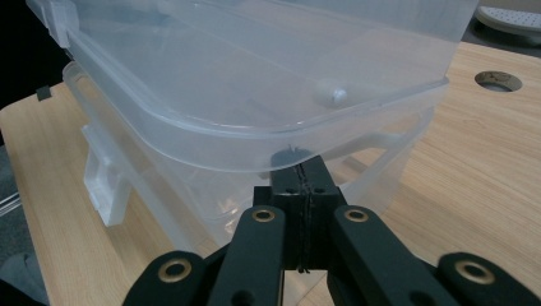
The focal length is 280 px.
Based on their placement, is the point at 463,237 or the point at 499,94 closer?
the point at 463,237

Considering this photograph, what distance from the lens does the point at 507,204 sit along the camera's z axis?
0.756 ft

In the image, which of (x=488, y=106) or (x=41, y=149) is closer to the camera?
(x=488, y=106)

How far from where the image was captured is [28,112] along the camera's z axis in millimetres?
433

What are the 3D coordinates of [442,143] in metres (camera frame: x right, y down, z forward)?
(0.179, -0.010, 0.286)

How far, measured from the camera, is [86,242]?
254mm

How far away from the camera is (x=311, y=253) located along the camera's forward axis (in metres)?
0.080

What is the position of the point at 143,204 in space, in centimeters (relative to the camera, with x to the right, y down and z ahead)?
(-12.7, 5.2, 27.8)

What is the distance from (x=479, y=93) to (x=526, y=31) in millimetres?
1639

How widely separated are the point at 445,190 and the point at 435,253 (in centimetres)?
6.4

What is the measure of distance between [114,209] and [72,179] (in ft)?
0.525

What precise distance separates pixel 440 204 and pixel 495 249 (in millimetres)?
47

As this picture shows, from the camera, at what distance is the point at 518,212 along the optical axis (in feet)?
0.739

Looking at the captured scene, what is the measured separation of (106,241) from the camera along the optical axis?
0.252 meters

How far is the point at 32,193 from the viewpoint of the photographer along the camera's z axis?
1.005 feet

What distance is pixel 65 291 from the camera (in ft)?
0.733

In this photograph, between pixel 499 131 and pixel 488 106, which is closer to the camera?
pixel 499 131

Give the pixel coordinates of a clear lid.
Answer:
(255, 77)
